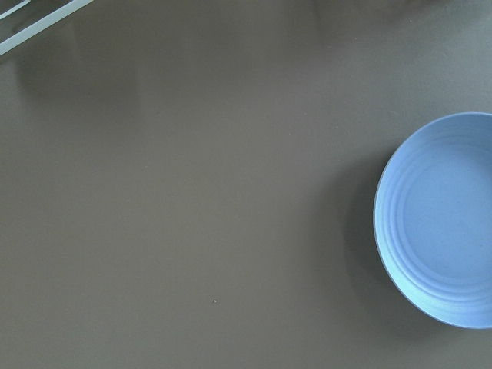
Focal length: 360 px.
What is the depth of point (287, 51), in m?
0.394
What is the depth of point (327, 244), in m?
0.385
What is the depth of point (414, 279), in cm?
37.7
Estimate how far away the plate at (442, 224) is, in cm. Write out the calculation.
Actual size ~ 20.0 cm
Edges: (432, 121), (432, 317)
Size in the image = 317 - 121 = 196 px
Depth = focal length * actual size / size in the image = 360 * 20.0 / 196 = 36.7 cm
